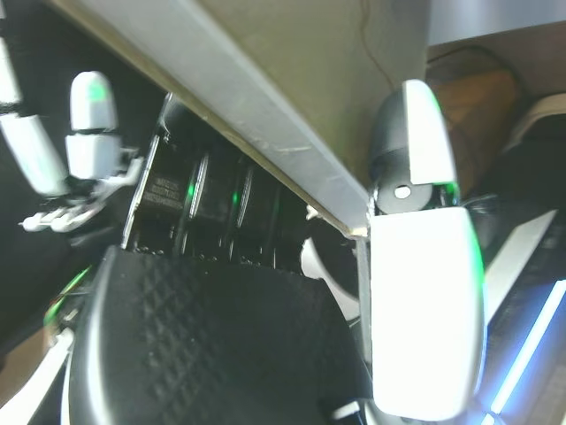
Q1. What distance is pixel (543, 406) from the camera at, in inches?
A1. Around 15.6 in.

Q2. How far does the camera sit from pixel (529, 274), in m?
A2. 0.560 m, roughly.

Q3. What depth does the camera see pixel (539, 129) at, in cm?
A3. It's roughly 61.8 cm from the lens.

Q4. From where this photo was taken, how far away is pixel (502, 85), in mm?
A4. I'd estimate 713 mm.

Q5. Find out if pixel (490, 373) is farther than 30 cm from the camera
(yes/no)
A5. yes

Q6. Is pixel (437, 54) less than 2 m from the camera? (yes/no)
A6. yes

